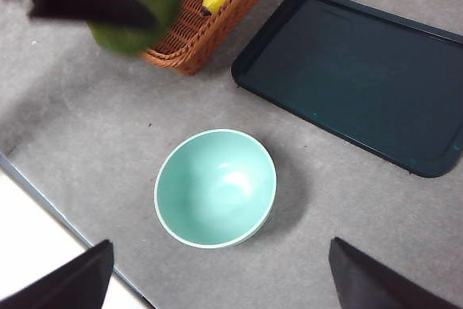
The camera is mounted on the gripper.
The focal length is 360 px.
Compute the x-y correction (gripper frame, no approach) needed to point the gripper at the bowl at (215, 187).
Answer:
left 0.007 m / down 0.095 m
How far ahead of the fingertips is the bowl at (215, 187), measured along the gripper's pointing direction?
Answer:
0.254 m
